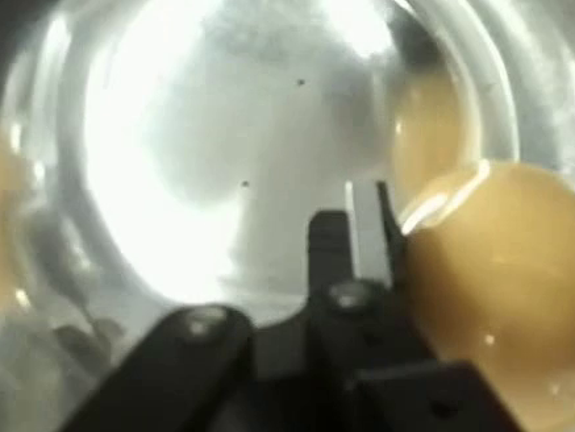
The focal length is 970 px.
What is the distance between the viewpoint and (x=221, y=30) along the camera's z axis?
0.674 ft

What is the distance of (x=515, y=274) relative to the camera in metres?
0.148

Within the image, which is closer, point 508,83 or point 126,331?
point 508,83

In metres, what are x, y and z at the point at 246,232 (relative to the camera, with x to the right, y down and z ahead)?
(-0.009, 0.003, 0.217)

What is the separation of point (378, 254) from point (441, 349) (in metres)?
0.020

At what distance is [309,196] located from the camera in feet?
0.698

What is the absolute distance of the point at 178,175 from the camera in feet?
0.708

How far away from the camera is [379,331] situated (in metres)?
0.121

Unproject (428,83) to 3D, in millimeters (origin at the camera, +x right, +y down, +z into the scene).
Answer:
(29, -28, 199)

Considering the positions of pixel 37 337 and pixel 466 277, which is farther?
pixel 37 337

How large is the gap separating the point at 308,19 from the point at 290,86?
0.015 meters

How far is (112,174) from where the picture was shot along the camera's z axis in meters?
0.217

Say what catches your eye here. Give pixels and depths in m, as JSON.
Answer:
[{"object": "egg", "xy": [523, 283], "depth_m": 0.148}, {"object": "silver dish", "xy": [253, 86], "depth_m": 0.208}]

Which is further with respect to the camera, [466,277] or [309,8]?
[309,8]

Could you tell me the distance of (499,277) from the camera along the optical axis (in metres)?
0.148

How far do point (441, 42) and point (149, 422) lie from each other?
0.383ft

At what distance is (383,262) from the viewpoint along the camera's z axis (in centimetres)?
13.8

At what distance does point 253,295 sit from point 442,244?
78mm
